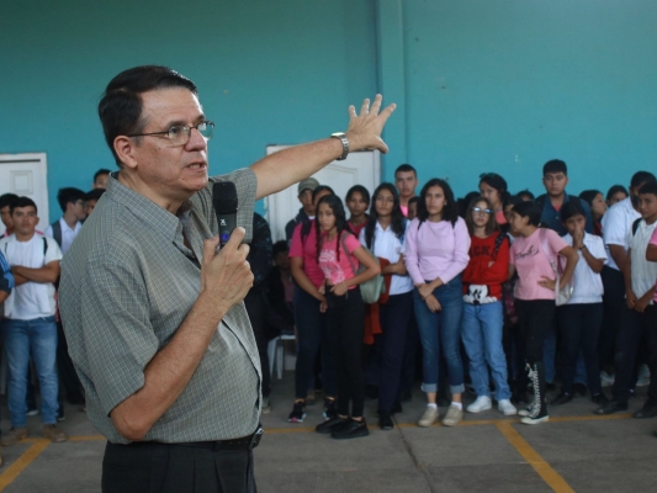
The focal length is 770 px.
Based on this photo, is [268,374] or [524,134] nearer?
[268,374]

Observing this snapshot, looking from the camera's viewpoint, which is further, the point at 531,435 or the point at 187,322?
the point at 531,435

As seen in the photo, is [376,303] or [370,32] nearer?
[376,303]

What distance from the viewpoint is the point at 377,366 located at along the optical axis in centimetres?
741

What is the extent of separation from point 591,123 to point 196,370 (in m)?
8.21

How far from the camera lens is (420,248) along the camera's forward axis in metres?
6.54

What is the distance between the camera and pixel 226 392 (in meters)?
2.13

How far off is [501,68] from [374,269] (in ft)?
13.5

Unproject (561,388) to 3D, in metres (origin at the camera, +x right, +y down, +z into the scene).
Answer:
(2.12, 1.29, 6.96)

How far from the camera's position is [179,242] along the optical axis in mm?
2125

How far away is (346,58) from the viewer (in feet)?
30.2

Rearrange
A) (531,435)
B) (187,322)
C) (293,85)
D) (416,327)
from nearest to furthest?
1. (187,322)
2. (531,435)
3. (416,327)
4. (293,85)

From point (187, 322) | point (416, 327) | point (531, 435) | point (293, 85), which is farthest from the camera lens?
point (293, 85)

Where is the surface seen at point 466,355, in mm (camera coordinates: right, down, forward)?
(1318, 1041, 7310)

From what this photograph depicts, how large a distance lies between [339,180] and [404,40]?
6.05 ft

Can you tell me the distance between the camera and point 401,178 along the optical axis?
7745 mm

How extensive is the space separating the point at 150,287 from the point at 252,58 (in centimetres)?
757

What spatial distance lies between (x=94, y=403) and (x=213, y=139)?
7.16m

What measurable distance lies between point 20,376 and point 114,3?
16.0ft

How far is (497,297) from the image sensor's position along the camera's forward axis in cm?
666

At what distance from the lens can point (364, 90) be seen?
9.23 metres

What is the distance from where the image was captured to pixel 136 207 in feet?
6.88

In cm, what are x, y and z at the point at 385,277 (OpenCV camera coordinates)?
(50, 28, 670)
